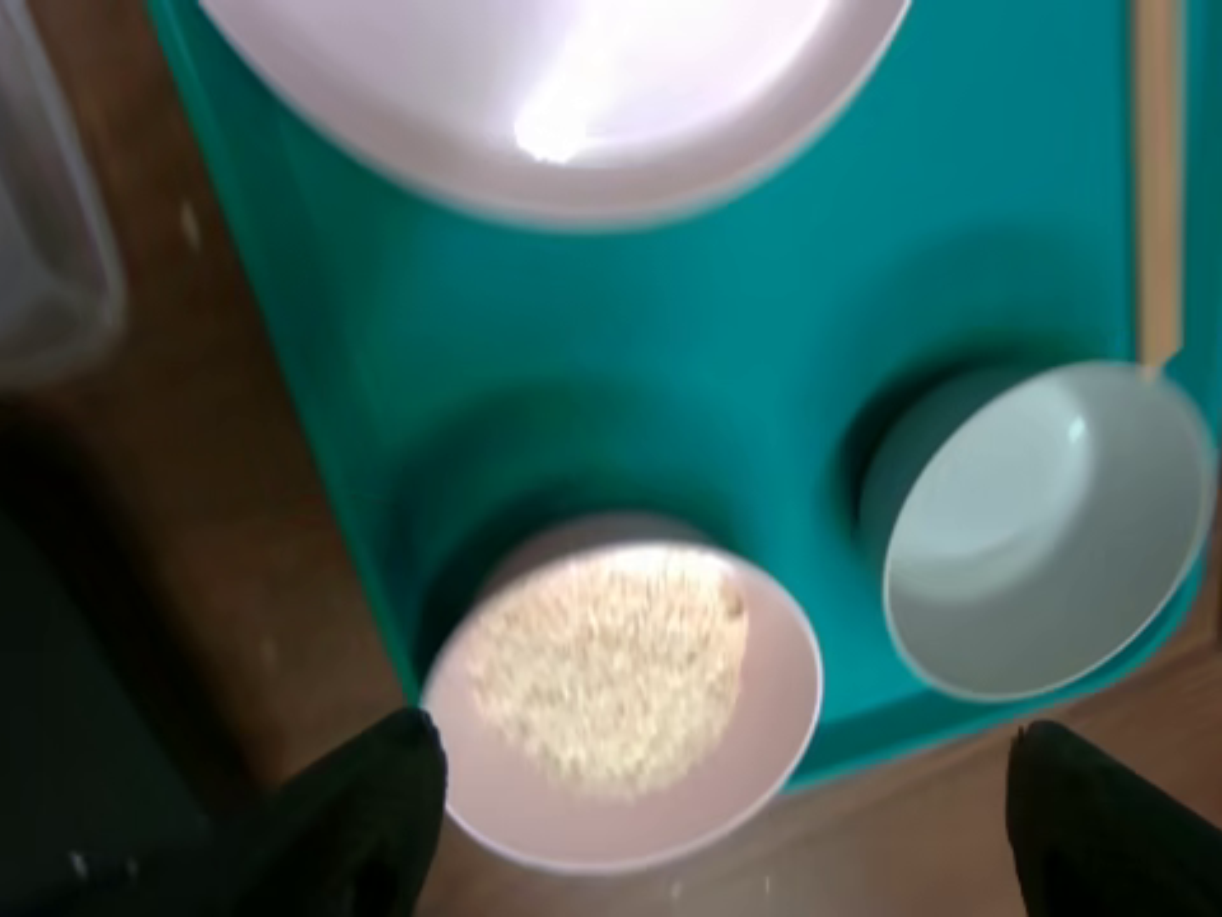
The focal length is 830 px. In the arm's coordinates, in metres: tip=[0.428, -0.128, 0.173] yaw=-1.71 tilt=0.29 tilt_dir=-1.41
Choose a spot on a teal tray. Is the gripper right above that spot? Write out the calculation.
Teal tray: at (543, 378)
Spot straight below the gripper: (568, 372)
Gap right in the picture ≈ -0.007 m
Gap up in the picture ≈ -0.001 m
Picture right, in the arm's axes = (cos(yaw), sin(yaw)) = (cos(-1.71), sin(-1.71)) = (-0.139, -0.990)
Picture up, in the arm's axes = (-sin(yaw), cos(yaw)) = (0.990, -0.139)
Move = gap right × picture right + gap up × picture up = -0.007 × (-0.139, -0.990) + (-0.001) × (0.990, -0.139) = (0.000, 0.007) m
Target = tip + move = (0.428, -0.128) + (0.000, 0.007) = (0.428, -0.121) m
Distance to move = √(0.000² + 0.007²) = 0.007 m
Lined up (within 0.02 m)? 0.007 < 0.02, so yes
